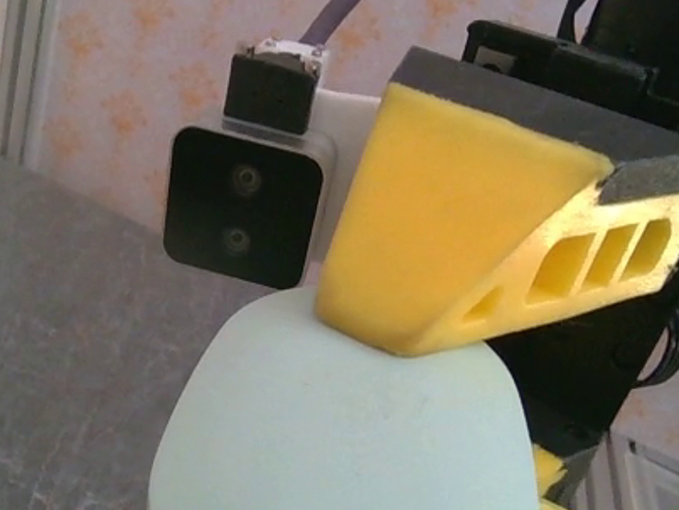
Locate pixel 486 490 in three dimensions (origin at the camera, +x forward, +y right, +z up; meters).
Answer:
(0.067, 0.015, -0.024)

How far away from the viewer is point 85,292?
1.981 feet

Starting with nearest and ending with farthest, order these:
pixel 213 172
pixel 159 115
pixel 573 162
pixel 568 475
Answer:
pixel 573 162 < pixel 568 475 < pixel 213 172 < pixel 159 115

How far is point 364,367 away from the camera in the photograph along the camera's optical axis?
0.08 metres

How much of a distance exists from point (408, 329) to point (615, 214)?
0.03 meters

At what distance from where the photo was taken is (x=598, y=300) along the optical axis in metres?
0.10

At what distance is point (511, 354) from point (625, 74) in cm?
6.5

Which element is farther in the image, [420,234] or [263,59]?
[263,59]

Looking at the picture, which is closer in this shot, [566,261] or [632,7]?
[566,261]

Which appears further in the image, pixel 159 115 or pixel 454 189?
pixel 159 115

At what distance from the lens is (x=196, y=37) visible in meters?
0.70

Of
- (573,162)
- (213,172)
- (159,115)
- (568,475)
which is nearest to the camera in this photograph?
(573,162)

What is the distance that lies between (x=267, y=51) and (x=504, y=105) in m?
0.10

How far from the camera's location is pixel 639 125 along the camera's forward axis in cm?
10.3

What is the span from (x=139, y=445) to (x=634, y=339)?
41.1 cm

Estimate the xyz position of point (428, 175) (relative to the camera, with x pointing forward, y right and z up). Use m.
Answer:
(0.087, 0.012, 0.010)

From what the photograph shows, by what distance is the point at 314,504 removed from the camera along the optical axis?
0.06 m

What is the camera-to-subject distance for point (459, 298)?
0.265 ft

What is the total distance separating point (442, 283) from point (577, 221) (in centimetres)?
2.0

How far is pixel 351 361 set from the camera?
0.08 meters

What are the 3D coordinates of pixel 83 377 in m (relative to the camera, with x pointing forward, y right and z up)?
(0.510, -0.201, -0.097)

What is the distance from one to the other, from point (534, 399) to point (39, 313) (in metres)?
0.50

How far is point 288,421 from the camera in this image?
7.1cm
